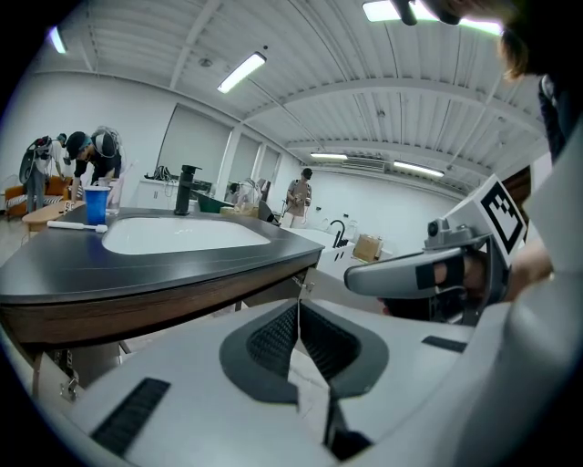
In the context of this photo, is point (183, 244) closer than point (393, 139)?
Yes

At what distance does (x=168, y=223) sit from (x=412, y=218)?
15.989ft

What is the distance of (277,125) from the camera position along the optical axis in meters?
3.150

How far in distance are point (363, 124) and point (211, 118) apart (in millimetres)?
3526

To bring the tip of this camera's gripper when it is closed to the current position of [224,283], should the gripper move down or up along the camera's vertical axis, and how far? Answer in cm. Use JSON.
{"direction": "down", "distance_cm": 3.0}

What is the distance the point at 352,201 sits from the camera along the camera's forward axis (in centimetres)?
433.9

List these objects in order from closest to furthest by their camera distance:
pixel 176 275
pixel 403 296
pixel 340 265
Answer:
pixel 403 296
pixel 176 275
pixel 340 265

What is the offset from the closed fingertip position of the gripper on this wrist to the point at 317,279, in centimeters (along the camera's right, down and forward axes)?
(8.4, 12.4, 40.1)

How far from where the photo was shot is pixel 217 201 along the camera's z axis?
2711 mm

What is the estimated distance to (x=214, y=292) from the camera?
0.643ft

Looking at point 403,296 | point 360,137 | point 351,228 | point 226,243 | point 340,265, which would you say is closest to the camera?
point 403,296

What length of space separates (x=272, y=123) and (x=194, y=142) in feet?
6.711

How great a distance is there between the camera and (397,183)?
3.482 meters

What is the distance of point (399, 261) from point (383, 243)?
458.9cm

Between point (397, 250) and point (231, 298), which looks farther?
point (397, 250)

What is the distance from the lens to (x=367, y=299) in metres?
0.420

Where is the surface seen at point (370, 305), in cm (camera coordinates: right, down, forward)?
(26.9, 25.1, 41.4)

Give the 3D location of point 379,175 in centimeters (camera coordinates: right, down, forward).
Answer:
(256.0, -172.7, 354.7)

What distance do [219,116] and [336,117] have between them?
9.167 ft

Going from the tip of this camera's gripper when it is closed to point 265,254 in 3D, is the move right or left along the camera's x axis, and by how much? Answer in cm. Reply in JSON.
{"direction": "left", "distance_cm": 7.5}

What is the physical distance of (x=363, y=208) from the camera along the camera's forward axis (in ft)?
13.587

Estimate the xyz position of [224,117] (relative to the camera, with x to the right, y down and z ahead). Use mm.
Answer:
(-1756, -2967, 2675)

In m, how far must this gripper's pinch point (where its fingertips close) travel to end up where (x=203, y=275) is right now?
0.155

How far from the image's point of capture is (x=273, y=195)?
4719 mm

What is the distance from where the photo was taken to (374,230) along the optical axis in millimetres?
3955

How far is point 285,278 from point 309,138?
427.5 cm

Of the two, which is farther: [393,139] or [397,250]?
[397,250]
